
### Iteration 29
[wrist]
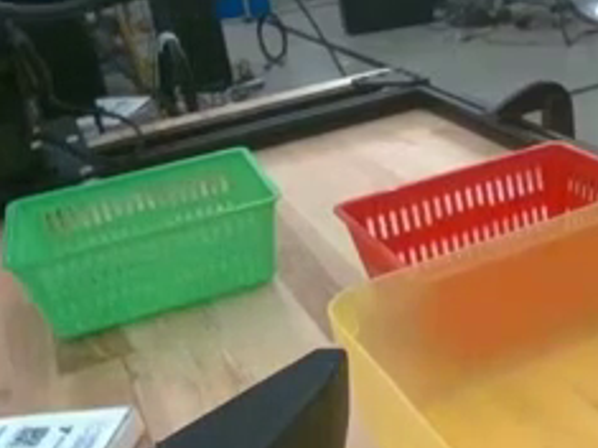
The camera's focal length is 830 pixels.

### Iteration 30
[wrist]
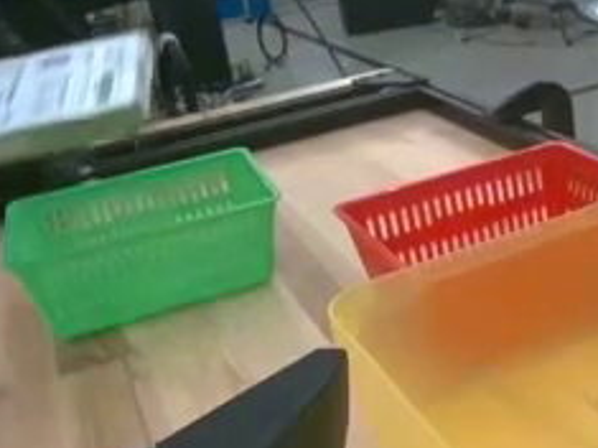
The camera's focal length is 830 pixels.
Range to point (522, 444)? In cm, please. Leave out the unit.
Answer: 33.5
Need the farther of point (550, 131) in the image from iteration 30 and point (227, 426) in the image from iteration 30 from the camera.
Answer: point (550, 131) in the image from iteration 30
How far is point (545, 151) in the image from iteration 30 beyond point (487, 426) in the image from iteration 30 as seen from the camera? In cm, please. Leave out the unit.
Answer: 13.5
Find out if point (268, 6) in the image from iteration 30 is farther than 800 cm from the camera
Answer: No.
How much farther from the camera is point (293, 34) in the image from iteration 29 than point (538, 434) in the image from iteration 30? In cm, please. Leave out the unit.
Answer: 475.0
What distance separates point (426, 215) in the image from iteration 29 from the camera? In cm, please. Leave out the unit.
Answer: 47.3
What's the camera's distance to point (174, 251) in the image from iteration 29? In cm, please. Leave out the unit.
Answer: 49.7
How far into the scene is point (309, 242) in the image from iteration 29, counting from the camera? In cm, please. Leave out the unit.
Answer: 56.5
